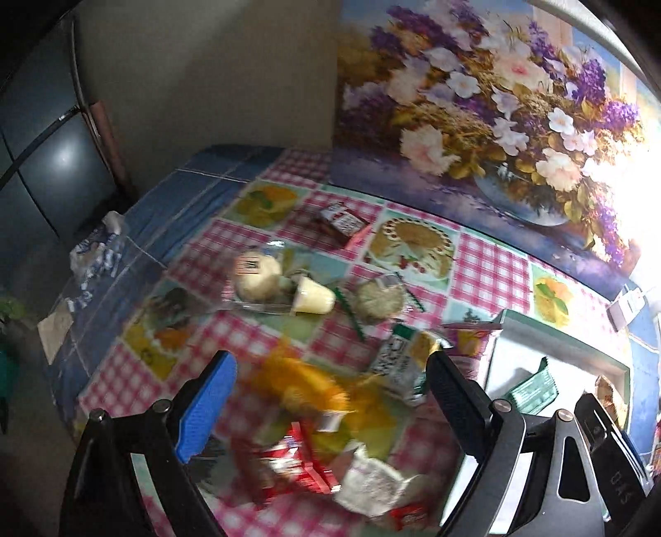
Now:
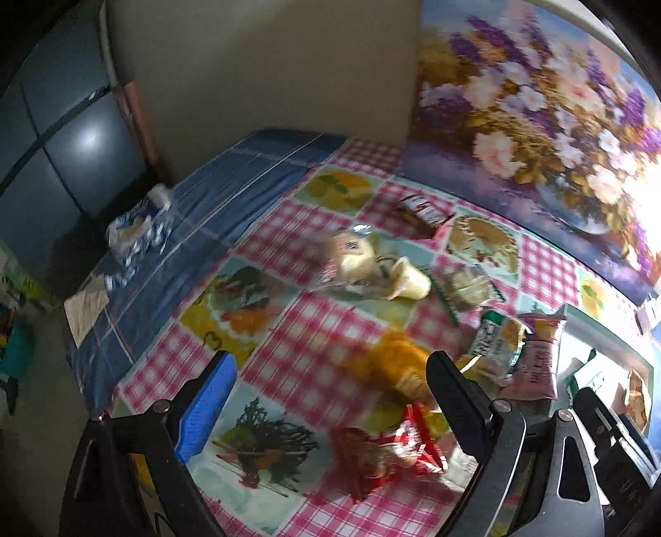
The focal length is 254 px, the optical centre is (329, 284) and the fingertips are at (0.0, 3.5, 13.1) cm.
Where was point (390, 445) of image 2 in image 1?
[267, 459]
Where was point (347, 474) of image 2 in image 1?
[248, 482]
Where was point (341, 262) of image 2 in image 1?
[239, 282]
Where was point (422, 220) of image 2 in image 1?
[337, 230]
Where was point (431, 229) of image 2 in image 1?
[345, 238]
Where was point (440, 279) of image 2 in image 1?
[348, 291]
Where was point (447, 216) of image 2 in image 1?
[365, 222]
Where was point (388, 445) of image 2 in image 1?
[265, 459]
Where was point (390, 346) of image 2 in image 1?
[274, 364]
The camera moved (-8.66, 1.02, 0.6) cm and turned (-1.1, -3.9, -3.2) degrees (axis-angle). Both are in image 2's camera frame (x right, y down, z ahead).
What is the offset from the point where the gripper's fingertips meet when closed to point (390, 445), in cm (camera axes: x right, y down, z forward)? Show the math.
Match in image 1: (267, 459)
Lens distortion: too large to triangulate
Depth ≈ 15.2 cm
Right of the camera ≈ 4.4 cm
Down from the camera ≈ 11.6 cm
Offset = (right, down, depth) - fingertips = (4.4, 11.6, 15.2) - (0.0, 3.5, 13.1) = (4.4, 8.1, 2.1) cm
Between the fingers? no
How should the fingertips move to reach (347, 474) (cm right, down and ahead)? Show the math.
Match in image 1: (248, 482)
Lens distortion: too large to triangulate
Depth ≈ 17.1 cm
Right of the camera ≈ 1.5 cm
Down from the camera ≈ 16.2 cm
Offset = (right, down, depth) - fingertips = (1.5, 16.2, 17.1) - (0.0, 3.5, 13.1) = (1.5, 12.7, 4.0) cm
Between the fingers? no
